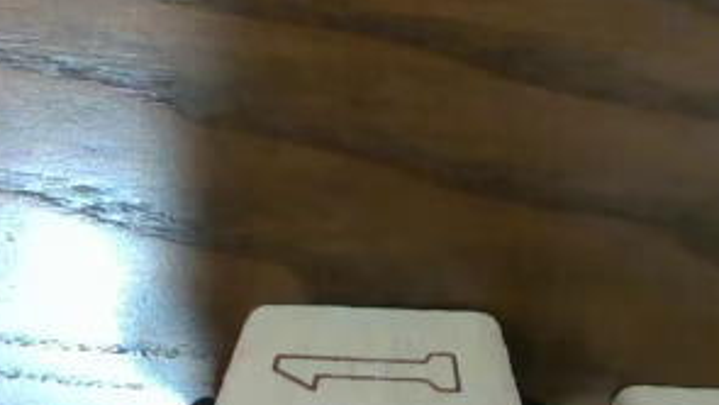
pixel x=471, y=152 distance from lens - 8.8 cm.
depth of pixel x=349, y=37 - 8.3 cm.
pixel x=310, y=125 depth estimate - 8.7 cm.
